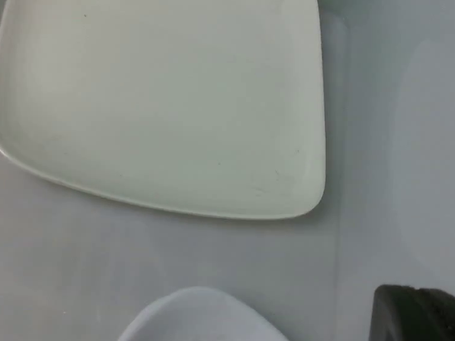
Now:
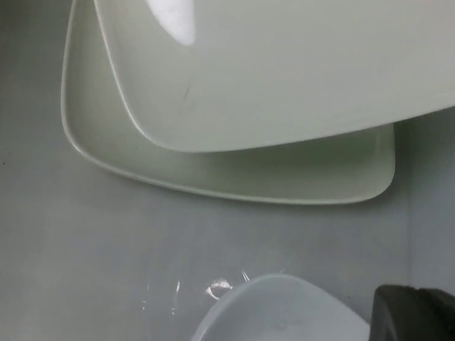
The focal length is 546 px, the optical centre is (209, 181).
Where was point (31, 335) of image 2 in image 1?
out of view
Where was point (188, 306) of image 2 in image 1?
[110, 317]
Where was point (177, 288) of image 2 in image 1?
[99, 299]
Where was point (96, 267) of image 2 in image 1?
[15, 274]
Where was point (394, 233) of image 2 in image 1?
[320, 250]
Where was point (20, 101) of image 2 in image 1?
out of view
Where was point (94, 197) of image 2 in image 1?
[18, 202]
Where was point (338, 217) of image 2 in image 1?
[268, 233]
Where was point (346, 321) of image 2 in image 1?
[270, 338]
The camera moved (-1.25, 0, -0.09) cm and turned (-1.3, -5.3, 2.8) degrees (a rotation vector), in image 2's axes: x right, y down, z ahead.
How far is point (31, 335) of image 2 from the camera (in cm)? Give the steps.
Match in image 1: out of view, so can't triangulate
Depth by eye ≈ 31.9 cm
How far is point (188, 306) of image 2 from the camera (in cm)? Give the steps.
Match in image 1: (110, 317)
Lens distortion: small
Without the rotation = (110, 317) rotated by (1.3, 5.3, -2.8) degrees = (168, 306)
Parallax in x = 168 - 188 = -20 px
Pixels from centre = 168 - 209 = -41 px
Depth = (focal length * move right - pixels from centre * move ahead) / parallax = (546 * (-1.25) - (-41) * (-0.09)) / (-20) = (-682.5 - 3.69) / (-20) = -686.19 / (-20) = 34.3 cm
